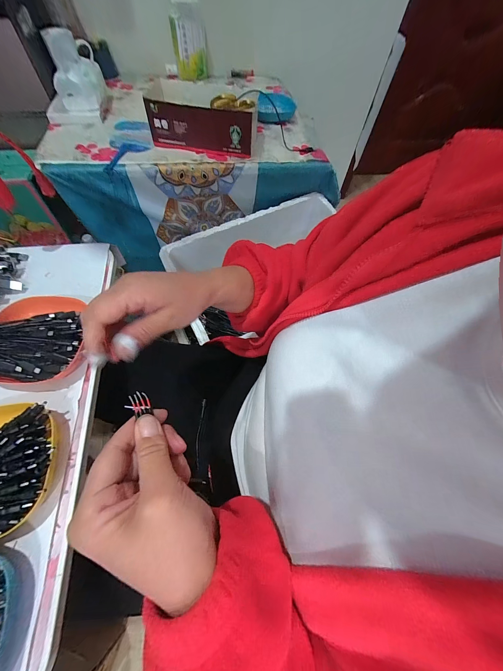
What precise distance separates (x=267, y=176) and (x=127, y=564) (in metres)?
0.764

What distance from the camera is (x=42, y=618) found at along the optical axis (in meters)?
0.236

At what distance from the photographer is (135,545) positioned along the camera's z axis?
0.138 meters

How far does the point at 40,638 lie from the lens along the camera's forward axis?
0.232 metres

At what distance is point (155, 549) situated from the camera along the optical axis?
141 millimetres

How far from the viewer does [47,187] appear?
0.425 m

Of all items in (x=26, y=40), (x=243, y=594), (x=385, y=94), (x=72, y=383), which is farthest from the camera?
(x=385, y=94)

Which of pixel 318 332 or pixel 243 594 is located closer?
pixel 243 594

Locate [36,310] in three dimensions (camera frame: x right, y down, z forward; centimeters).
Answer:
(-32.5, -3.8, 37.7)

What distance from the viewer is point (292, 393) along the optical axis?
0.766ft

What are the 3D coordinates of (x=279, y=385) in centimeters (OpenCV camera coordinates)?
(2.8, 5.0, 25.1)

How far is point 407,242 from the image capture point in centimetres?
18.7

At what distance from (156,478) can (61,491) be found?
226mm

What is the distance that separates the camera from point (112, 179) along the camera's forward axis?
588 mm

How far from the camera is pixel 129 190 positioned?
62.0 centimetres

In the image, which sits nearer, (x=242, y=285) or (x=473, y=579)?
(x=473, y=579)

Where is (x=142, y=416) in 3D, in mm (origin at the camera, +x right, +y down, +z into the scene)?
(-81, 61, 186)

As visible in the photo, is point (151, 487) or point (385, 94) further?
point (385, 94)

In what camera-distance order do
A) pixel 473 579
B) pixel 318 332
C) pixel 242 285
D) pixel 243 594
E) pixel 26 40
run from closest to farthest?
pixel 473 579, pixel 243 594, pixel 318 332, pixel 242 285, pixel 26 40

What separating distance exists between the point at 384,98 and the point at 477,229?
1.611 m

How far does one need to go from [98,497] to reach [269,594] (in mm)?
118

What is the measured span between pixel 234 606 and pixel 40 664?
25.0 cm

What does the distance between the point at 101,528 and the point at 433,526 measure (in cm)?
18.3
